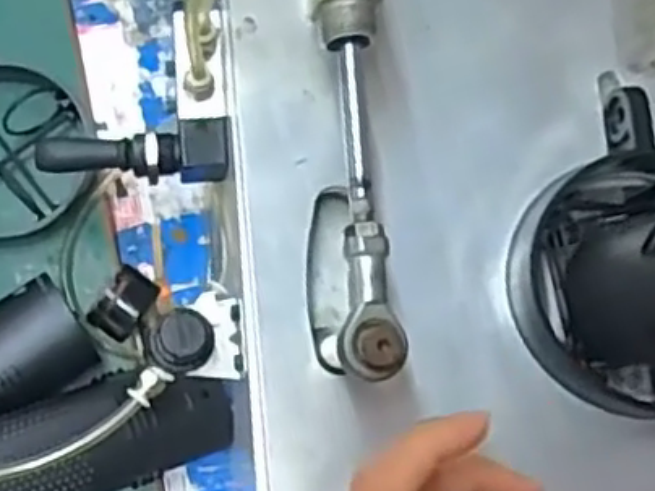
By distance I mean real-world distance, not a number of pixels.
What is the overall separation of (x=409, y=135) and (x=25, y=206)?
0.219 metres

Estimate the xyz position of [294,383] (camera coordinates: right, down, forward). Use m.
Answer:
(-0.015, 0.055, 0.380)

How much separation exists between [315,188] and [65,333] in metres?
0.151

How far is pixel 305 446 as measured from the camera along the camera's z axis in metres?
0.378

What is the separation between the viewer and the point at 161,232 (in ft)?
1.771

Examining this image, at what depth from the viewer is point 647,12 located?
0.432 m

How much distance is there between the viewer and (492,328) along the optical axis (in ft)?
1.279

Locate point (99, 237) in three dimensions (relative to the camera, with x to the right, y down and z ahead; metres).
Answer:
(-0.128, -0.005, 0.520)

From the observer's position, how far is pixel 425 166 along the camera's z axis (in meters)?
0.400

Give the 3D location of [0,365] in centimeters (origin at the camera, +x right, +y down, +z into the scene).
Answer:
(-16.1, 5.9, 44.5)

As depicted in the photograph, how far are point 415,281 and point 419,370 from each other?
0.035 m

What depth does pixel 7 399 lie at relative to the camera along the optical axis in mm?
443

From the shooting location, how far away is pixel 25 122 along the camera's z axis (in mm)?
515

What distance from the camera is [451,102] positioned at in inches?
16.04

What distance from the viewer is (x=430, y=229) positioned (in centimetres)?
39.3
